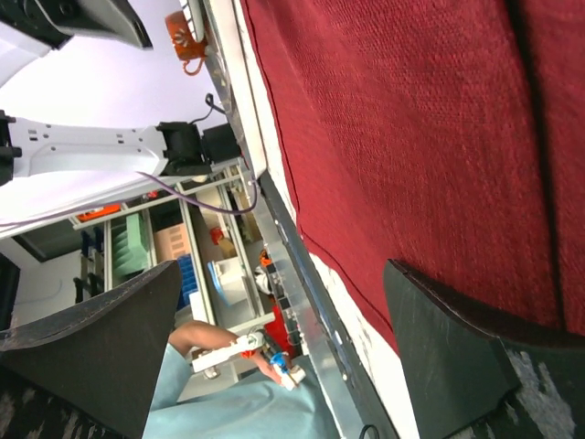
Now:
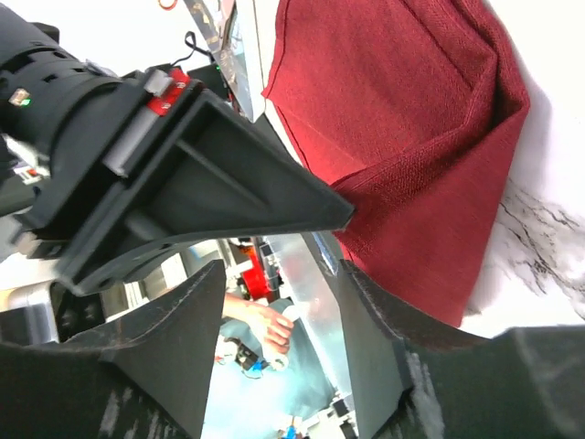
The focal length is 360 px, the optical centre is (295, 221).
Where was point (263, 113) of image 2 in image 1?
[265, 170]
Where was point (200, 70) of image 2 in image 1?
[217, 128]
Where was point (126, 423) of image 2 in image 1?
on the gripper
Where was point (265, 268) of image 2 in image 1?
[285, 321]
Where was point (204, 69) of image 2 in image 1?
[220, 127]
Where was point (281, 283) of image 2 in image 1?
[302, 337]
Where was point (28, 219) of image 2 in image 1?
out of view
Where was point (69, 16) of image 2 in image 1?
[104, 84]
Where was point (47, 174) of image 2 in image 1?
out of view
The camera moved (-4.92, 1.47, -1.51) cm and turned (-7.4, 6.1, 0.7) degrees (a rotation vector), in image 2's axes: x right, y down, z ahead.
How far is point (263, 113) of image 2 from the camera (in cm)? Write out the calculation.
Same point in image 1: (265, 170)
Lens distortion: small
Corrected for the turn = (265, 170) rotated by (7.4, -6.1, -0.7) degrees = (224, 121)
Parallax in x = 224 - 263 = -39 px
Pixels from centre = 224 - 295 = -71 px
Depth = (focal length × move right - pixels from centre × move ahead) / parallax = (360 × (-4.92) - (-71) × (-1.51)) / (-39) = (-1771.2 - 107.21) / (-39) = -1878.41 / (-39) = 48.2 cm
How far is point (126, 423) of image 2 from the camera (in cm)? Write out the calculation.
Same point in image 1: it moves with the camera, so can't triangulate
Depth by eye ≈ 6.8 cm
